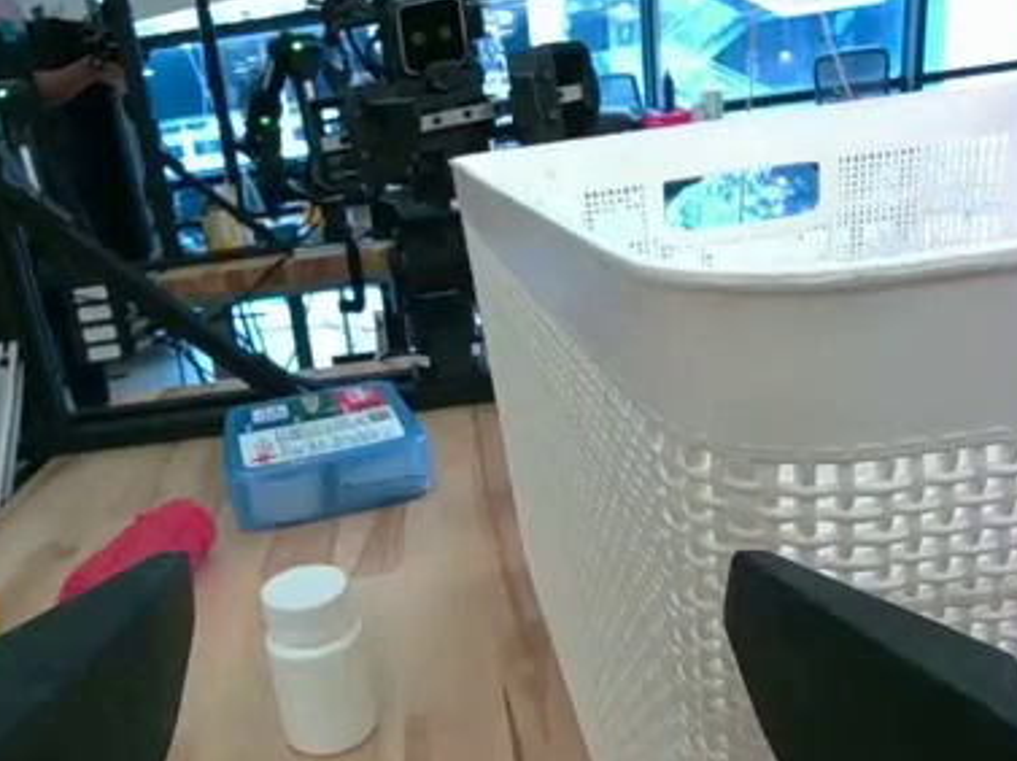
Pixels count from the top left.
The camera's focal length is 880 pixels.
The white bottle @ [325, 686] less wide than 2 inches? Reply YES or NO.
Answer: YES
Give the true size of the white bottle @ [325, 686] along its longest axis. Report lengths in inches.
Answer: About 3.2 inches
The white basket @ [918, 387] is how far from the camera? Report lengths in inches.
Answer: About 4.4 inches
Please report the distance between the lens and the white bottle @ [325, 686]. Report lengths in inches.
Answer: About 14.0 inches
